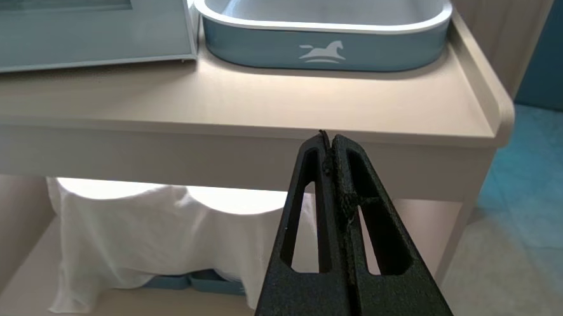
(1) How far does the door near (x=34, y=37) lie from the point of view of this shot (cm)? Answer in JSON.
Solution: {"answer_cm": 49.8}
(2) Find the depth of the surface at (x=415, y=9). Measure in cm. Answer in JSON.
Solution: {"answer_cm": 68.0}
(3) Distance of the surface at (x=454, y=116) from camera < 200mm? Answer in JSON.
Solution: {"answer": false}
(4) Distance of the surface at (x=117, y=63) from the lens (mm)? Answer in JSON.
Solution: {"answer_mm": 531}
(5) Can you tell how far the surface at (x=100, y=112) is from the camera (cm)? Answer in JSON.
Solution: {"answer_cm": 47.2}
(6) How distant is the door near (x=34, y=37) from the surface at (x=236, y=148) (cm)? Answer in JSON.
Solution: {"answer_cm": 27.3}
